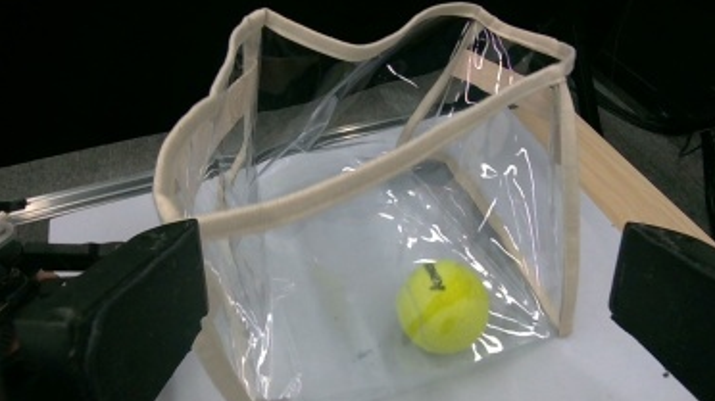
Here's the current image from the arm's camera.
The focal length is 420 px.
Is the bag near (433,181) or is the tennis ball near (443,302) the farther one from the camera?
bag
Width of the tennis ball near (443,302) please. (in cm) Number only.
6.4
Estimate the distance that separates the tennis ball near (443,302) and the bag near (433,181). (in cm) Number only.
16.9
